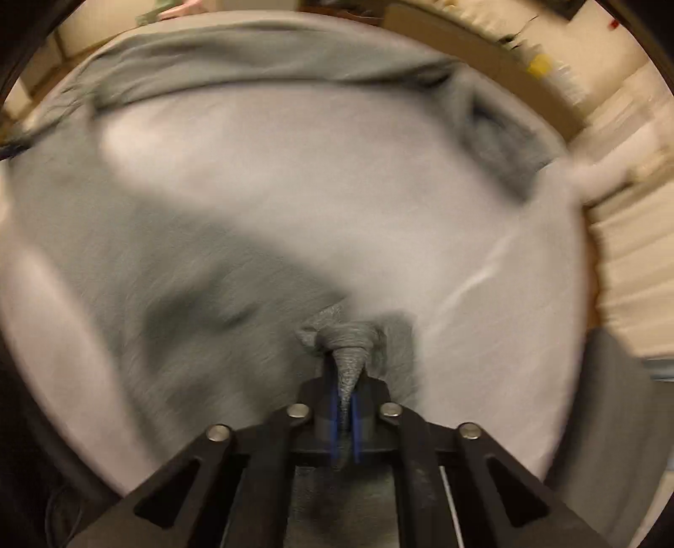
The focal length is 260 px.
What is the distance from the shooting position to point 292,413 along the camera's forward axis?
0.08 metres
